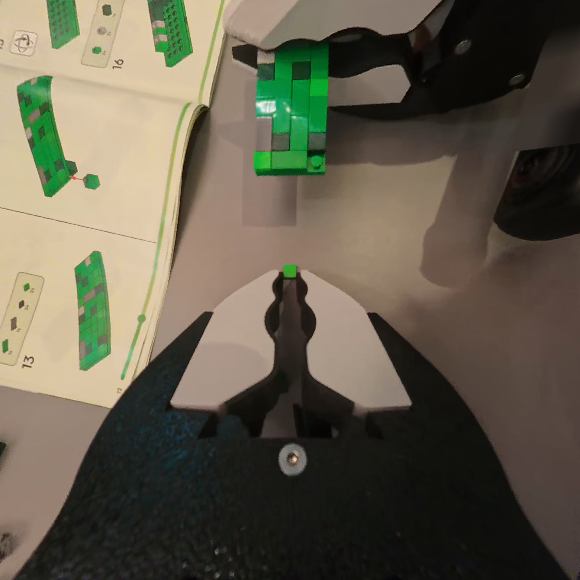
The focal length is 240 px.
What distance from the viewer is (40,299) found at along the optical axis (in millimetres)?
147

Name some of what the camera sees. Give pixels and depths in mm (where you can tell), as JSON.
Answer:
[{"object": "open instruction booklet", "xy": [94, 188], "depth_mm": 142}, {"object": "grey table", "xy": [360, 220], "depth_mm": 150}, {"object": "small bright green tile", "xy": [289, 270]}]

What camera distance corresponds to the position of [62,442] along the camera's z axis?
0.14 meters

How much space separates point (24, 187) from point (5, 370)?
4.26 inches

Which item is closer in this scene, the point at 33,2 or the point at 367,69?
the point at 367,69

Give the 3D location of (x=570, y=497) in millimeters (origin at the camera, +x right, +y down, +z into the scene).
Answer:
(153, 114, 133)

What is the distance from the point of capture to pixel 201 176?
15.3 cm

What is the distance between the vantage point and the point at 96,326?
0.475ft

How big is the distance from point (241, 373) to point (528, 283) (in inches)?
6.84

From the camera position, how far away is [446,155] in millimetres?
152

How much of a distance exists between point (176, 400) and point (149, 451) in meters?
0.01

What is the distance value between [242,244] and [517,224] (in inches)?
5.29

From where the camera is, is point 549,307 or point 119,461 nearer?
point 119,461

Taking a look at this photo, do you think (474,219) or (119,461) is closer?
(119,461)

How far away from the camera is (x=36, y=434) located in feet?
0.46

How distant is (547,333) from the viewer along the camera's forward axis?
14.1cm

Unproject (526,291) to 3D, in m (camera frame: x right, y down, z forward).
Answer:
(0.140, 0.001, 0.144)

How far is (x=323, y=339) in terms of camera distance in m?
0.08
